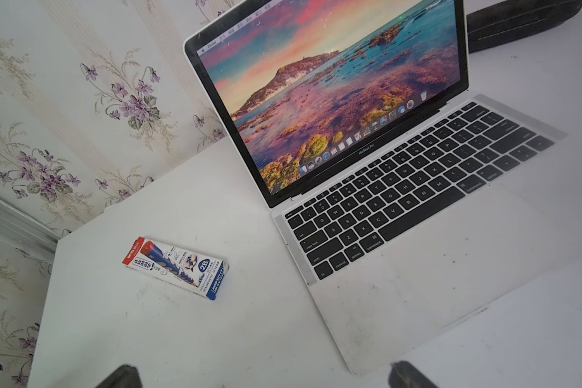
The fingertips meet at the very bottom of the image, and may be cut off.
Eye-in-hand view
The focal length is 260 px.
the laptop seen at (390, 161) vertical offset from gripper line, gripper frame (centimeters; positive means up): +0.7
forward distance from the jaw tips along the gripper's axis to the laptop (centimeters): 27.0
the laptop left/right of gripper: right
